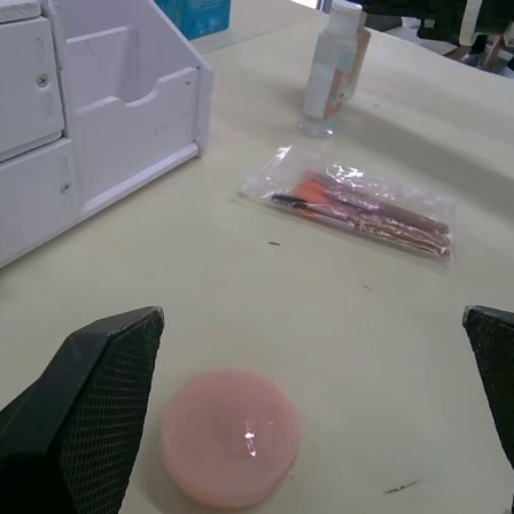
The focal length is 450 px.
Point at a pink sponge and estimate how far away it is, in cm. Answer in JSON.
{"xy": [230, 427], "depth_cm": 18.2}
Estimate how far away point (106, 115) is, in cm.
24.3
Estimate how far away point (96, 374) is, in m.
0.067
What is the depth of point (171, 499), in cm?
16.5
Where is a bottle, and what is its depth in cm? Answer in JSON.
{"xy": [336, 48], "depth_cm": 35.0}
